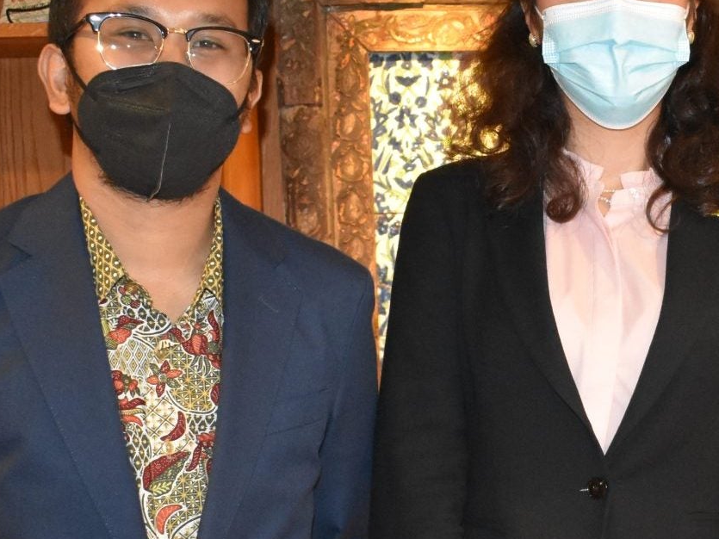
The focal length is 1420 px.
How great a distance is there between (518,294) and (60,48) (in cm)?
63

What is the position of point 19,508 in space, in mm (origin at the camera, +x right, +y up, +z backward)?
(-367, -264, -1637)

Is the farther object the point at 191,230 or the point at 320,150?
the point at 320,150

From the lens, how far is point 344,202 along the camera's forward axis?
3067 mm

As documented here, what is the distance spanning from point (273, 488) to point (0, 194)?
183cm

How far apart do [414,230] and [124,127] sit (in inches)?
15.5

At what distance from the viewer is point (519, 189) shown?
6.05 feet

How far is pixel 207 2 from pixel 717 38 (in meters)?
0.68

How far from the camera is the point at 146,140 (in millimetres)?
1702

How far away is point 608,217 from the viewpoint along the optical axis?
186 cm

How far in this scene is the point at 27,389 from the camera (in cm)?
166

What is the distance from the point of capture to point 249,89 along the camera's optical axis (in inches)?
73.0

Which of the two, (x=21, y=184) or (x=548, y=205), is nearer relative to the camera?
(x=548, y=205)

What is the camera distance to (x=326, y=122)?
3.08 meters

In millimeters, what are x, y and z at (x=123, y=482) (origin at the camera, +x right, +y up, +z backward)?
(-253, -235, -1614)

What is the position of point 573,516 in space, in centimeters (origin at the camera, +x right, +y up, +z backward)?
(26, -30, -170)

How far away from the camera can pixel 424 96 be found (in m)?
3.05

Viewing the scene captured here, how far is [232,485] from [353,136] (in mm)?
1531

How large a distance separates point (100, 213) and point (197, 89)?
0.64ft

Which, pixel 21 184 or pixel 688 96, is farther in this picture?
pixel 21 184

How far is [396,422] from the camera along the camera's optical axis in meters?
1.78
